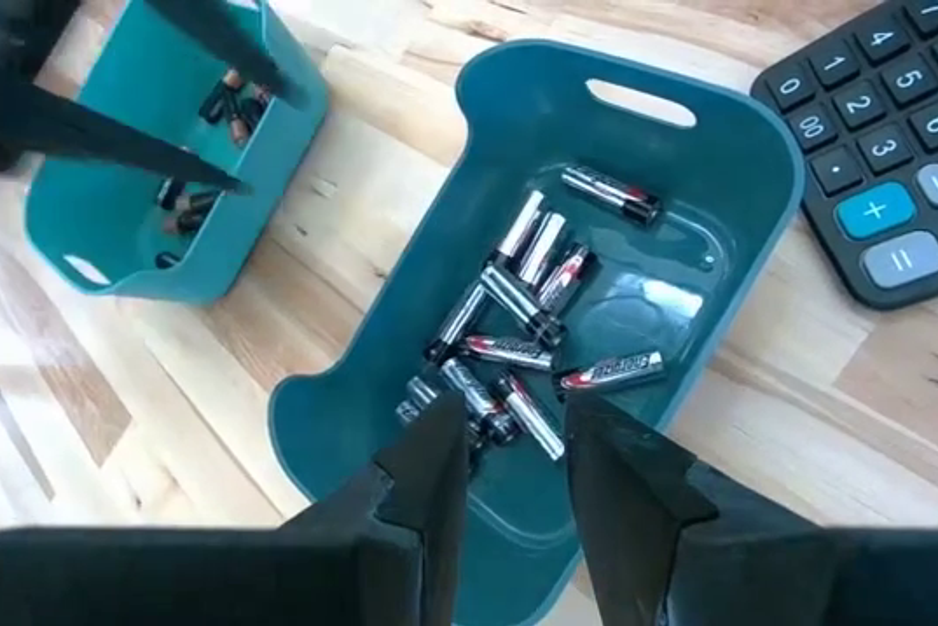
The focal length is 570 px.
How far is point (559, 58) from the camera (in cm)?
22.4
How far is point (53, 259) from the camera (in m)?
0.355
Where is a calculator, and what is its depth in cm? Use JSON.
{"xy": [888, 97], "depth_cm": 21.9}
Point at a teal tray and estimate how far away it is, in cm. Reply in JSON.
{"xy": [666, 289], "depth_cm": 25.5}
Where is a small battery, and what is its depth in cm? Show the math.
Location: (507, 350)
Opposite edges: (463, 342), (553, 359)
Size in the image = √((553 − 463)² + (359 − 342)²) = 92 px
Actual size ≈ 4.6 cm
Depth = focal length × actual size / size in the image = 570 × 4.6 / 92 = 28.5 cm
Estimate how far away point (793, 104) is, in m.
0.236
